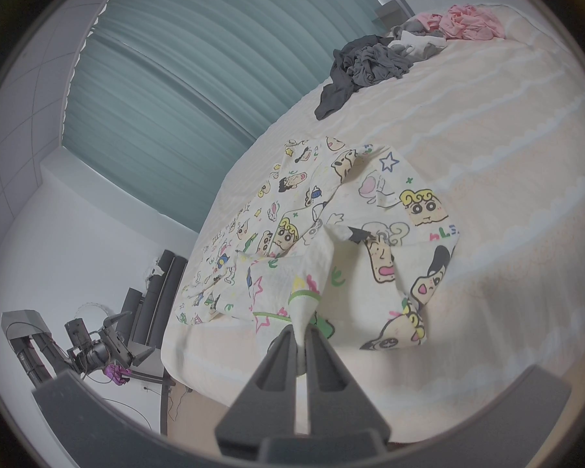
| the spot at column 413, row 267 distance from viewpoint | 0.10 m. |
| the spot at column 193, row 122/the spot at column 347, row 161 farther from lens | The spot at column 193, row 122. |
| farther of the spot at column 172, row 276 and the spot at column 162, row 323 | The spot at column 172, row 276. |
